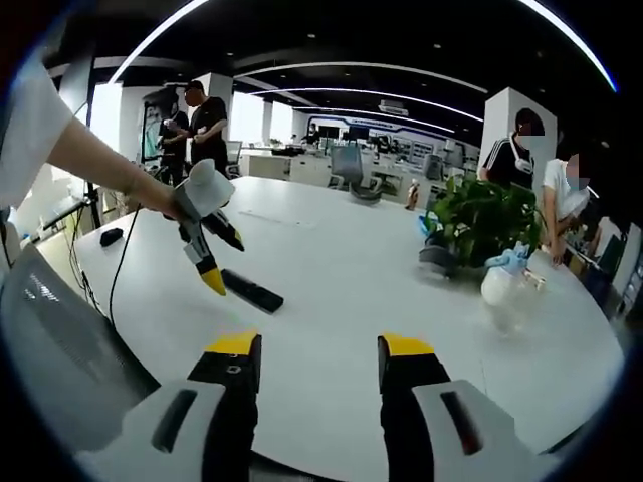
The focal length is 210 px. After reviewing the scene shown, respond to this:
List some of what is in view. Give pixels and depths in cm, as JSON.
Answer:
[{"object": "table", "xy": [341, 282], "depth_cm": 43.9}]

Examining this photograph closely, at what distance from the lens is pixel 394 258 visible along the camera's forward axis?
555 mm

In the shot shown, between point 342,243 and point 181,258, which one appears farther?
point 342,243

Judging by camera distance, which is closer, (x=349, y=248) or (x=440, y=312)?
(x=440, y=312)

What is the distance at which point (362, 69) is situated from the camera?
3404mm

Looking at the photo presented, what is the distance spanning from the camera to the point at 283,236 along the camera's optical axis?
1.980 ft

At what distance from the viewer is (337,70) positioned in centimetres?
365.2

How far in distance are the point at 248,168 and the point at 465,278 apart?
137.40 inches

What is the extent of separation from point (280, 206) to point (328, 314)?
583 millimetres

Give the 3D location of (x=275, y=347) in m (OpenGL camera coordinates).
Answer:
(-0.064, -0.156, -0.279)

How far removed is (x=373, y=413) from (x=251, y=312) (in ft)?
0.813

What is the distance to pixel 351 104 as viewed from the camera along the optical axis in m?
5.421

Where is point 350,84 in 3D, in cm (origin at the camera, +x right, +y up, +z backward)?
(77.4, 398.8, -429.2)

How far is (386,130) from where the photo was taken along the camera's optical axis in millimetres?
5502

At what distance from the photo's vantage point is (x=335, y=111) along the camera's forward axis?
18.431ft

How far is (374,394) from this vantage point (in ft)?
0.724

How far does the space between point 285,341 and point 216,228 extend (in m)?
0.226
